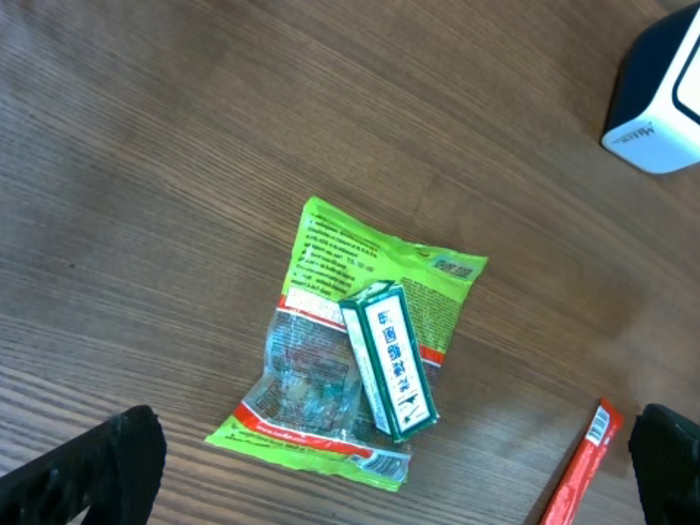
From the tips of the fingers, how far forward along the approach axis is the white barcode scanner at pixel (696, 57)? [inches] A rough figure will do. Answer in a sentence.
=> Measured along the approach axis, the fingertips are short of the white barcode scanner at pixel (696, 57) by 13 inches.
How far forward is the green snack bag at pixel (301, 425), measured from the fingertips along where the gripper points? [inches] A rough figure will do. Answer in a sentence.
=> The along-axis distance from the fingertips to the green snack bag at pixel (301, 425) works out to 5 inches.
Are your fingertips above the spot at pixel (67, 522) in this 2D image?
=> Yes.
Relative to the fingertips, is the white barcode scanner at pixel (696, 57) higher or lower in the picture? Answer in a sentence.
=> In the picture, the white barcode scanner at pixel (696, 57) appears higher than the fingertips.
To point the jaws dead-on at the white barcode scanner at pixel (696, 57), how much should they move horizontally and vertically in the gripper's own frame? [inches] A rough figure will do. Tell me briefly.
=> Move 9 inches right and 2 inches up.
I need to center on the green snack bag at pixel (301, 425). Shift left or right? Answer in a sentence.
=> With the gripper as reference, the green snack bag at pixel (301, 425) sits to the left.
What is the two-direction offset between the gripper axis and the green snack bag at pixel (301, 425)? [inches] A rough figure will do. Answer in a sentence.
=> It's 2 inches left and 5 inches down in the gripper's frame.
